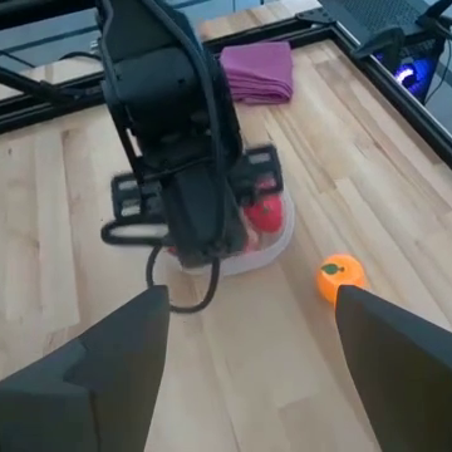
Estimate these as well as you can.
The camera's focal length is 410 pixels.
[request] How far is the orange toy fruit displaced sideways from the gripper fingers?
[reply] right 12.0 cm
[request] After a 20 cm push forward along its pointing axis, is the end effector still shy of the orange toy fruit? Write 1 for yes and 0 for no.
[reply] 1
